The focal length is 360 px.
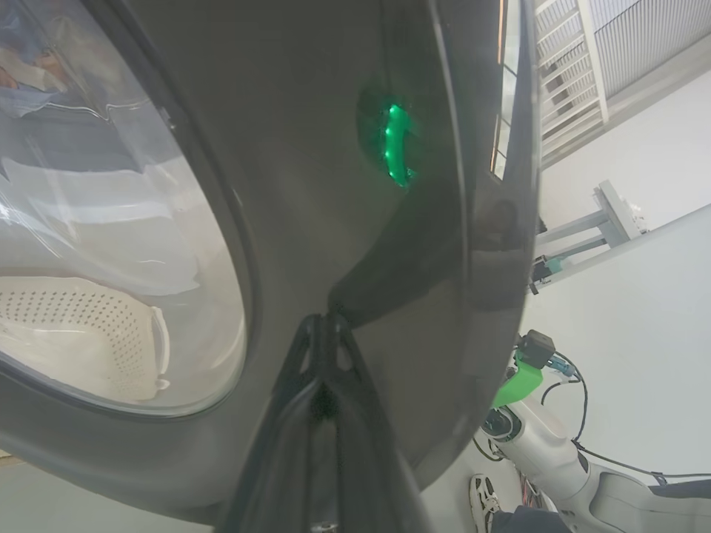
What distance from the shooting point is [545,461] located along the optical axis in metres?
0.468

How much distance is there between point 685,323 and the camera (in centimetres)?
113.4

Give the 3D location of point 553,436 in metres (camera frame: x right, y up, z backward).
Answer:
(0.263, -0.226, -0.476)

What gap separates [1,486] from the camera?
0.414m

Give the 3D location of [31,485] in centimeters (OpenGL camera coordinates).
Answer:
(-44.4, -30.0, -43.7)

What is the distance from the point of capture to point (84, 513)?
46.2 cm

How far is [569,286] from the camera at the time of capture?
4.525ft

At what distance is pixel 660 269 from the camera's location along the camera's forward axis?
121.5 cm

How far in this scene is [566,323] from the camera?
1350 mm

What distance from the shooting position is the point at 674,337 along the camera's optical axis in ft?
3.746

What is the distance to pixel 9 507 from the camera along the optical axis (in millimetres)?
410
